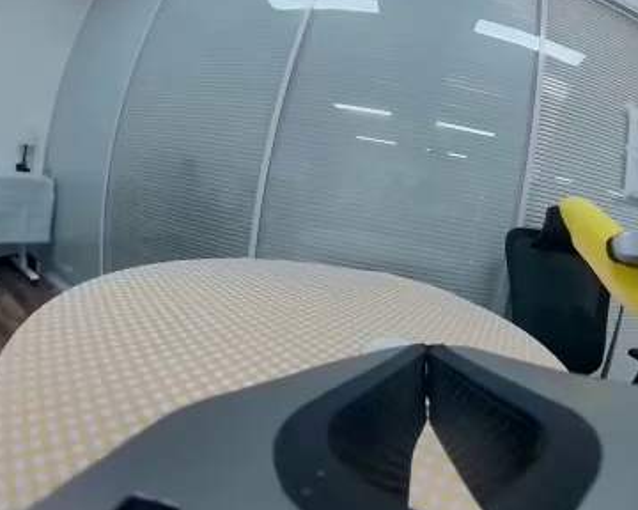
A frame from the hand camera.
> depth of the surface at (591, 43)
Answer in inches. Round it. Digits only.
22
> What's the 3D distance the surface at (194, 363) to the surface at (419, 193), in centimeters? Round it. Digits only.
90
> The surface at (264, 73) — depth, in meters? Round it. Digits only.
1.09
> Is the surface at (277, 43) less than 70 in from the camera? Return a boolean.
True
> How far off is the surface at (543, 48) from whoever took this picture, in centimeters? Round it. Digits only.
67
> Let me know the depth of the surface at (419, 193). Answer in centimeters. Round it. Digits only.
97
